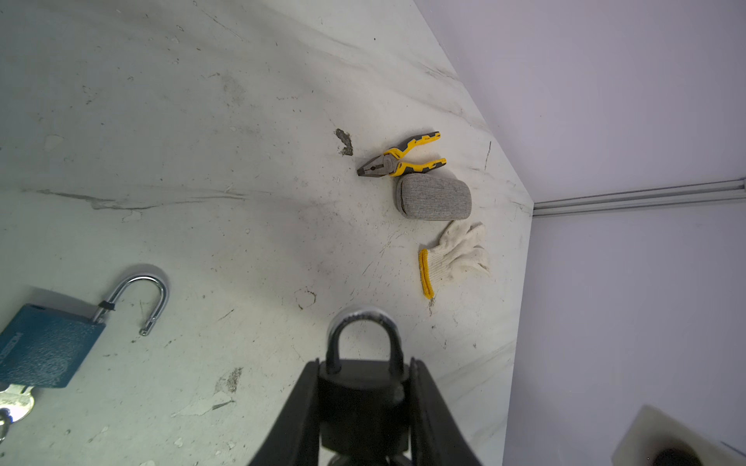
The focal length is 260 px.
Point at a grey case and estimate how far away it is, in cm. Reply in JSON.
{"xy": [431, 198], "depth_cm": 35.2}
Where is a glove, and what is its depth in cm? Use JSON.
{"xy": [457, 256], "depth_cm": 43.2}
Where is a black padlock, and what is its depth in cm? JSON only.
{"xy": [363, 389], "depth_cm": 7.9}
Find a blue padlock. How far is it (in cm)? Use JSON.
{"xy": [55, 358], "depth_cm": 14.9}
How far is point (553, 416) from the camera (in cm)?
55.1
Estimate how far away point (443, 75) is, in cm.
44.9
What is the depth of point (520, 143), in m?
0.59
